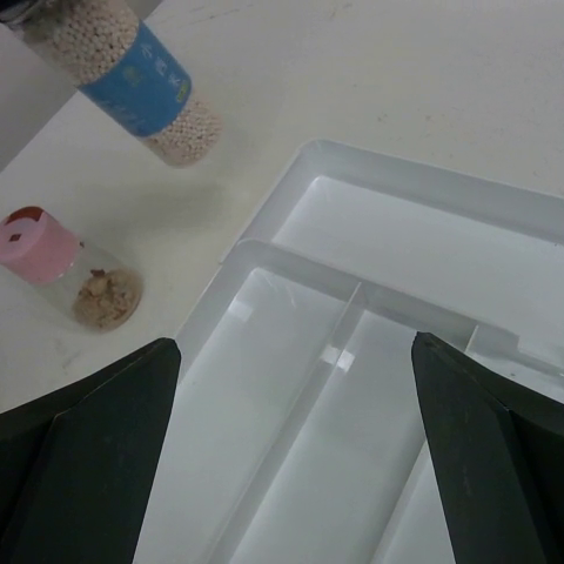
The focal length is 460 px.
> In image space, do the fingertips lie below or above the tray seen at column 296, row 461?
Above
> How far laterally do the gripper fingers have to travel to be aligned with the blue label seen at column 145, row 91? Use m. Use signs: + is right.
-0.095
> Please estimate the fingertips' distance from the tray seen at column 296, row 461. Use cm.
17.5
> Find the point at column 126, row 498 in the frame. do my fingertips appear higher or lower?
Higher
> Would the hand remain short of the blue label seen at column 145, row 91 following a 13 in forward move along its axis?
No
